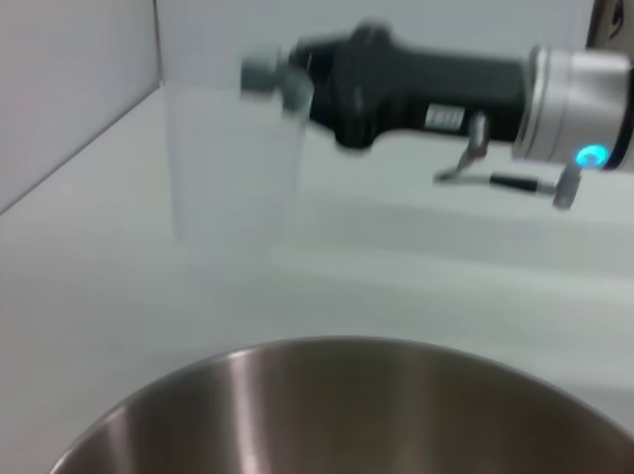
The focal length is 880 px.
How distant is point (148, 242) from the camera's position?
1.984 ft

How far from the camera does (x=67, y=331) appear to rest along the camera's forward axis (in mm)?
511

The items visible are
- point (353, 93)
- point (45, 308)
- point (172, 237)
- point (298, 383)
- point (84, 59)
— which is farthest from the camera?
point (84, 59)

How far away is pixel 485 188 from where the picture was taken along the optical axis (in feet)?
2.251

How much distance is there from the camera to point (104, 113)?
76.9 cm

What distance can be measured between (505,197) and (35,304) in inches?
13.83

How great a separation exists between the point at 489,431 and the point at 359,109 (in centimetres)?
15.9

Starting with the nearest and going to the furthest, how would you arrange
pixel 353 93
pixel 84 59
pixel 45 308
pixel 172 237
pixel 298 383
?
pixel 298 383 → pixel 353 93 → pixel 45 308 → pixel 172 237 → pixel 84 59

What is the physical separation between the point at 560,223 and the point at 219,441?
1.222 feet

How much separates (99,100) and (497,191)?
342 millimetres

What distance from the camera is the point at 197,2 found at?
2.733ft

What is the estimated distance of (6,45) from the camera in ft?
1.999

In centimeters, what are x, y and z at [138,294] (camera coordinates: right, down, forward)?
(-11.2, 3.6, 54.8)

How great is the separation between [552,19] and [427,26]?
0.342ft

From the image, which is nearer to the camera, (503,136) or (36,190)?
(503,136)

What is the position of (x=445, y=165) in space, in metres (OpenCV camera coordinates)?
(0.103, -0.058, 0.721)

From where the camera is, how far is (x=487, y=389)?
1.143ft

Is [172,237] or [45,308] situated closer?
[45,308]

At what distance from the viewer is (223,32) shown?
0.843 m

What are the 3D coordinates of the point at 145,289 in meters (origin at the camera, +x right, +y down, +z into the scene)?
(-0.109, 0.034, 0.553)

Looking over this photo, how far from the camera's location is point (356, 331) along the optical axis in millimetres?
518

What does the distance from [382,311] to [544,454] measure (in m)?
0.206

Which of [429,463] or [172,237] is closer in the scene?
[429,463]
